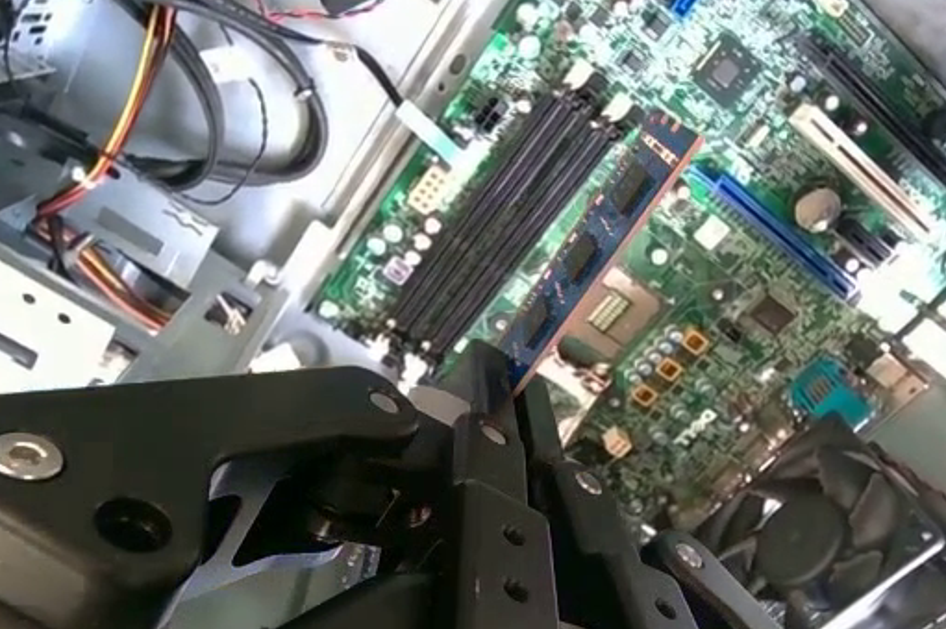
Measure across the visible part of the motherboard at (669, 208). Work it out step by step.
Physical size ≈ 24.2 cm
Opposite edges: (467, 77), (901, 360)
Apparent size = sqrt((901 - 467)^2 + (360 - 77)^2) = 518 px
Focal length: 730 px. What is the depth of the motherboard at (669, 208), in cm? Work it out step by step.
Distance from the camera = focal length * physical size / apparent size = 730 * 24.2 / 518 = 34.1 cm
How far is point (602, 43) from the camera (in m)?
0.30
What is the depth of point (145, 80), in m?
0.26
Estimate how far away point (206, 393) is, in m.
0.09
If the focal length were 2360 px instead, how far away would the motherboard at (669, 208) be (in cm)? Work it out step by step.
Distance from the camera = focal length * physical size / apparent size = 2360 * 24.2 / 518 = 110.3 cm
